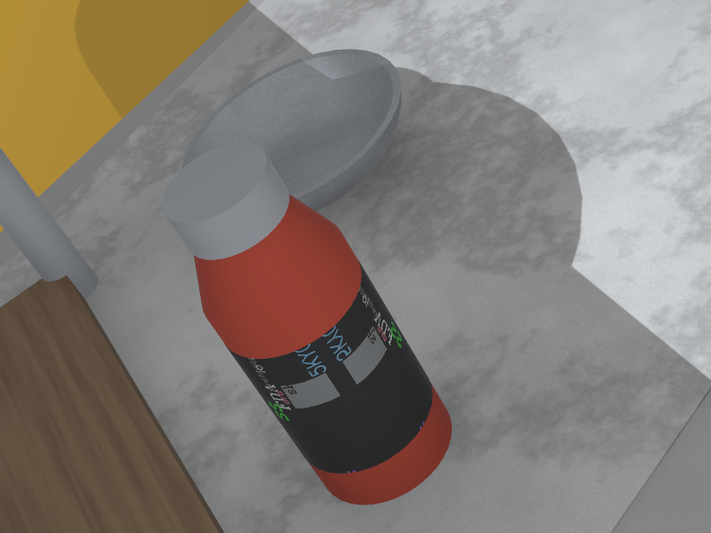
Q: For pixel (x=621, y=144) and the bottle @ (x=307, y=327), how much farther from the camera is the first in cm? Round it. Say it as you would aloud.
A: eleven centimetres
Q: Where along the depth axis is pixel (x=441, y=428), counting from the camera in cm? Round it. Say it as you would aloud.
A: forty-two centimetres
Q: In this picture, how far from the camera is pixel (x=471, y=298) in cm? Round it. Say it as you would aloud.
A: forty-seven centimetres
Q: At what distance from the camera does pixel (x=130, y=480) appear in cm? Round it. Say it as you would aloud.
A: forty-six centimetres
